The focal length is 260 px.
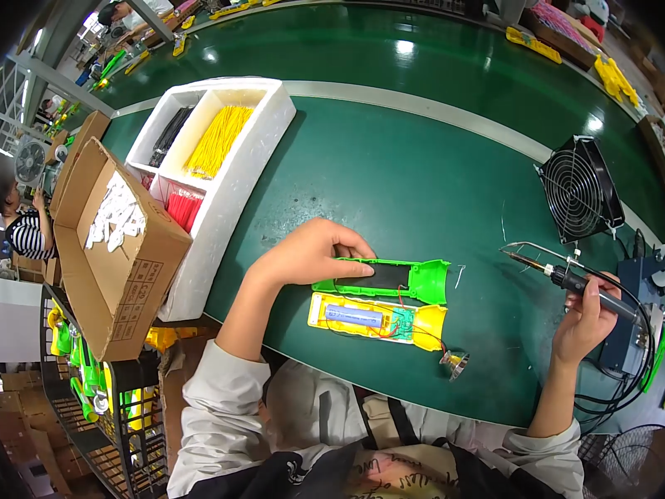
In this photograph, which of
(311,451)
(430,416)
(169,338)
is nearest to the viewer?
(311,451)

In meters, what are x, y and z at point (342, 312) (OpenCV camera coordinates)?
(0.012, 0.071, 0.283)

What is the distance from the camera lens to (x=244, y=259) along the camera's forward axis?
0.356 meters

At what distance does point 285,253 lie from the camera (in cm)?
26.7

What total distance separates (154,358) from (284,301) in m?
0.296

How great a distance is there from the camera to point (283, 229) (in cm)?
35.1

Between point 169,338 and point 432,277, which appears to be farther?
point 169,338

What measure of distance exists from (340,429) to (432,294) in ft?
0.900

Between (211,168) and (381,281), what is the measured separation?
0.295 m

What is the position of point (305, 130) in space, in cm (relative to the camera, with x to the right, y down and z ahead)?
(-4.3, -19.0, 37.4)

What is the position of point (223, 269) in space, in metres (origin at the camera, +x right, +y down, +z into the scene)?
(-0.164, 0.028, 0.359)

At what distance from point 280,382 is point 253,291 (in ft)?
0.960

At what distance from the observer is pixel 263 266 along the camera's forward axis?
0.880 feet

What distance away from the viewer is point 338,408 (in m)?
0.384

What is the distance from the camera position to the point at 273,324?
0.324 meters

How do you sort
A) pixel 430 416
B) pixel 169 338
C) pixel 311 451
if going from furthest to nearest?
pixel 169 338
pixel 430 416
pixel 311 451

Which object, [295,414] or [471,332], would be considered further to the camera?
[295,414]

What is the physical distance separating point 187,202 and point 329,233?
202 mm

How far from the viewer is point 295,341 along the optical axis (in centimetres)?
31.7

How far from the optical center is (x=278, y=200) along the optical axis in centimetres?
36.2

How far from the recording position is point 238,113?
0.360 metres

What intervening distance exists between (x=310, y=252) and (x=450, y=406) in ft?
0.864
